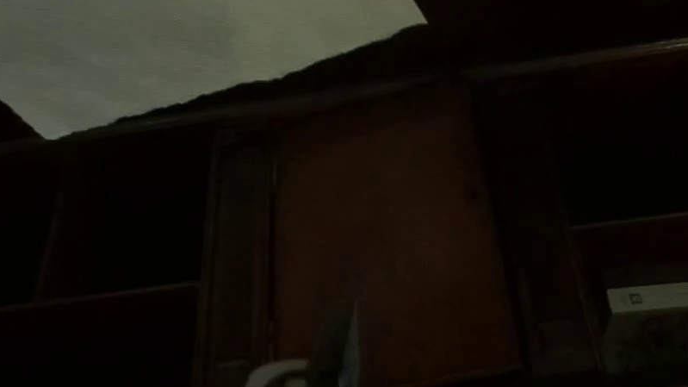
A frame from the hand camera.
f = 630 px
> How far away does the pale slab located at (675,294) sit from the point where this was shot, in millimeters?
~457 mm
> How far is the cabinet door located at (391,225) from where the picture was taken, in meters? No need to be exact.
~0.42 m
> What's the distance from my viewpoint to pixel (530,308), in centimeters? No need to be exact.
~37 cm
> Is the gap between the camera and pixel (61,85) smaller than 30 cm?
nope
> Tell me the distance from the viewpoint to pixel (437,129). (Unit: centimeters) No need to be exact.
~45 cm
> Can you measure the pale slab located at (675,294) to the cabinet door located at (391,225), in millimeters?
~232 mm
